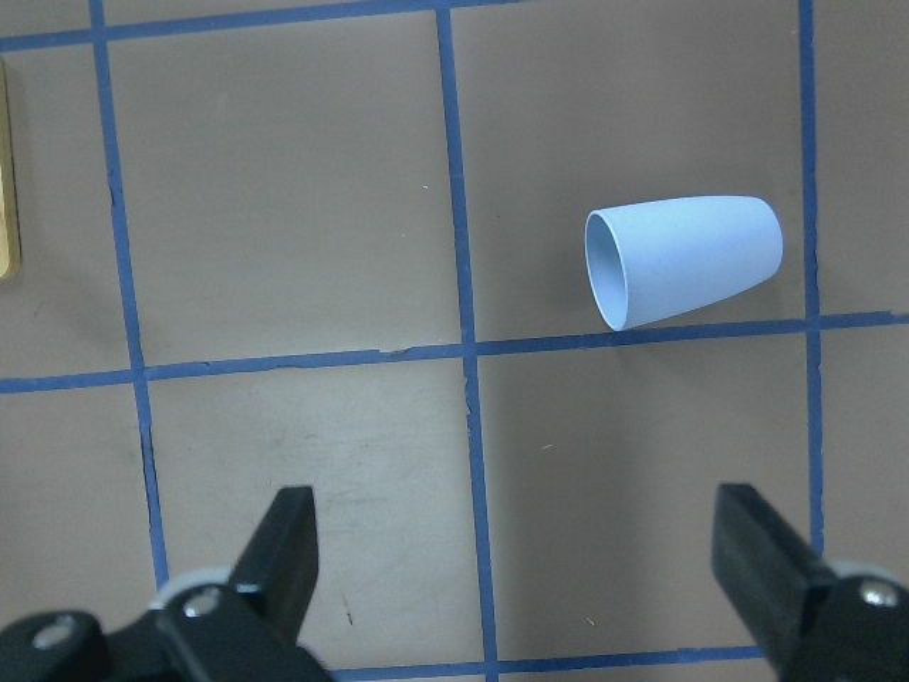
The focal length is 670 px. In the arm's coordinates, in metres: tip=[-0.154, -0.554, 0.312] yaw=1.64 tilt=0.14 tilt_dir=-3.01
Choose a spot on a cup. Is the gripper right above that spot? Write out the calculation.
Cup: pixel (671, 256)
Spot straight below the gripper: (497, 362)
Error right in the image ≈ 0.102 m
Error up in the image ≈ 0.069 m
Image right, in the arm's axes = (cos(yaw), sin(yaw)) = (cos(1.64), sin(1.64)) = (-0.069, 0.998)
Image up, in the arm's axes = (-sin(yaw), cos(yaw)) = (-0.998, -0.069)
Move = error right * image right + error up * image up = 0.102 * (-0.069, 0.998) + 0.069 * (-0.998, -0.069) = (-0.076, 0.097) m
Goal = tip + move = (-0.154, -0.554) + (-0.076, 0.097) = (-0.230, -0.457) m
Distance to move = sqrt((-0.076)^2 + 0.097^2) = 0.123 m
Lined up (within 0.02 m)? 0.123 >= 0.02, so no
